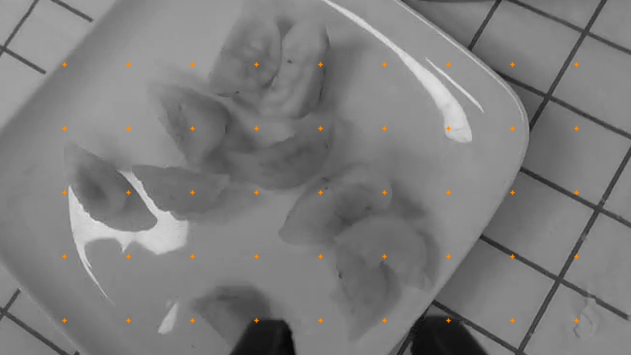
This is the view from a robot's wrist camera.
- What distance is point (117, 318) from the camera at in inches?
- 18.1 inches.
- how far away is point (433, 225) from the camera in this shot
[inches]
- 17.2 inches.
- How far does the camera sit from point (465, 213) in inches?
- 17.0 inches.
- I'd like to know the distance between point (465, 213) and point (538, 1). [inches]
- 5.0 inches.
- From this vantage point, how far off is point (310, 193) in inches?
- 17.3 inches.
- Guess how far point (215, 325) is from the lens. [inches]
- 17.5 inches.
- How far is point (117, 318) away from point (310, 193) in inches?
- 4.8 inches.
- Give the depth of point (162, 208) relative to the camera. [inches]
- 18.1 inches.
